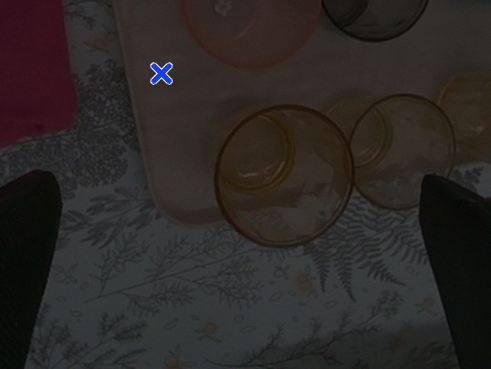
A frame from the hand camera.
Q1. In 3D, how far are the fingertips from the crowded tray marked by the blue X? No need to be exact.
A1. The gap between the jaw tips and the crowded tray marked by the blue X is about 26cm.

